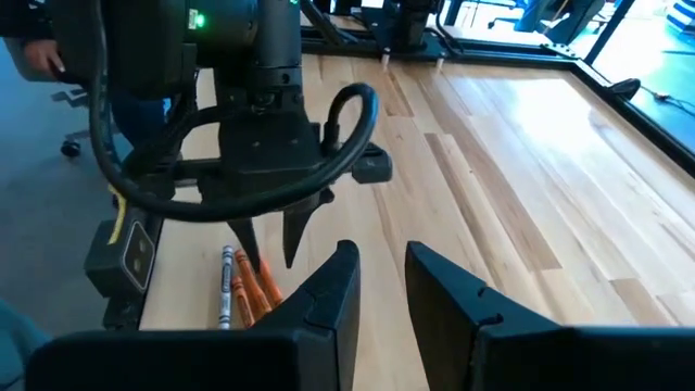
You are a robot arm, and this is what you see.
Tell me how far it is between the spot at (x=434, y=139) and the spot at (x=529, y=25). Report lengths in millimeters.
2844 mm.
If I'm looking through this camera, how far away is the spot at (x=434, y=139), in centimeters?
49.9 cm.
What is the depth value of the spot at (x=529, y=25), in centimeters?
272.9 cm.
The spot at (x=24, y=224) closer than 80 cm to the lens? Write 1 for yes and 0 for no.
0
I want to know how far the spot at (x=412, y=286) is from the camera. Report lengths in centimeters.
9.6 cm.
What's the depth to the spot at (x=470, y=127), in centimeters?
53.5 cm.
